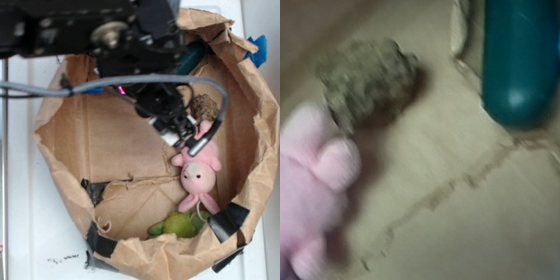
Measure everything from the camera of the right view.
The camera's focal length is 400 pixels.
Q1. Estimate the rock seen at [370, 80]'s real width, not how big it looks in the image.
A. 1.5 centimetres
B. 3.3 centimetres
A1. B

